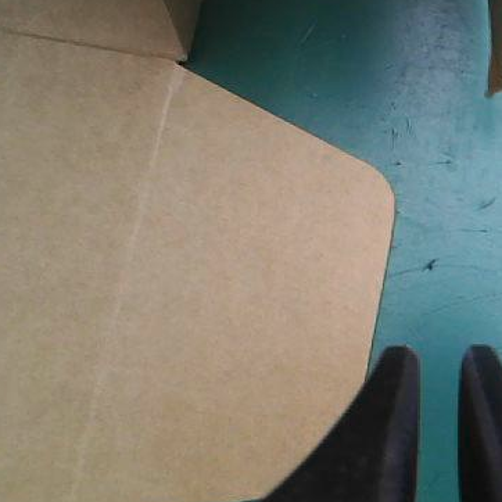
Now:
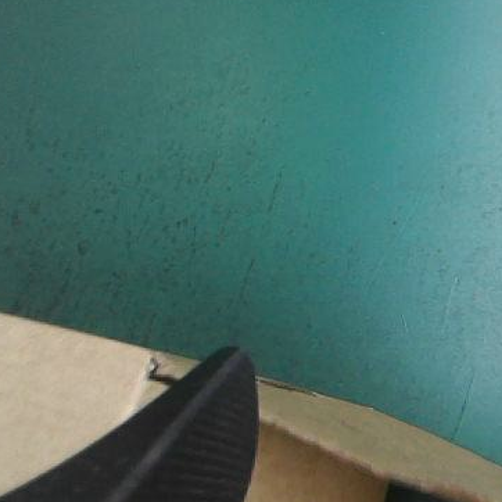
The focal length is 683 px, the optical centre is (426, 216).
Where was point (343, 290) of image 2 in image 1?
out of view
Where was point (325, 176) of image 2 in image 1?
out of view
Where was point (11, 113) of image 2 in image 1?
out of view
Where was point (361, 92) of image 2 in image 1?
out of view
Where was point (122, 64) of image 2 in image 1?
out of view
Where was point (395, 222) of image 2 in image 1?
out of view
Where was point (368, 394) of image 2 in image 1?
out of view
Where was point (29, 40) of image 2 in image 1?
out of view
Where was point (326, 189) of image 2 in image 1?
out of view
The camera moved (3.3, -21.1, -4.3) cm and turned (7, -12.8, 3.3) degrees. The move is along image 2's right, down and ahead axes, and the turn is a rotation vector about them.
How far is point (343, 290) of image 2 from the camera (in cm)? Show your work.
Match in image 1: out of view, so can't triangulate
Depth by eye ~ 38.2 cm
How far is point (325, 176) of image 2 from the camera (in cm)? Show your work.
Match in image 1: out of view, so can't triangulate
Depth by eye ~ 40.5 cm
